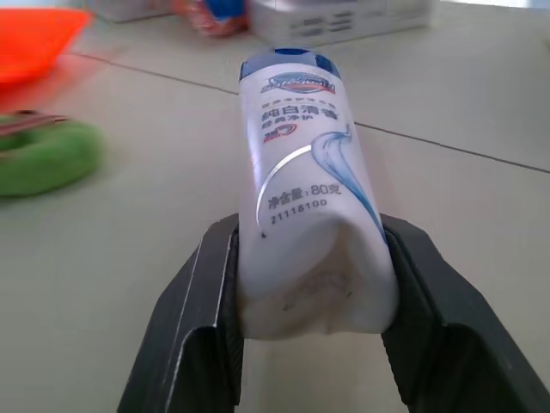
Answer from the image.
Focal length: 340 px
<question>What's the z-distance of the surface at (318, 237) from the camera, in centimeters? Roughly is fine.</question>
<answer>I'd say 6 centimeters.</answer>
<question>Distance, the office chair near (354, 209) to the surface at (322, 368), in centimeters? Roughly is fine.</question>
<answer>No office chair in view, so I can't say.</answer>
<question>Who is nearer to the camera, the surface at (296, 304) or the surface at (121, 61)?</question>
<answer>Closer: the surface at (296, 304)</answer>
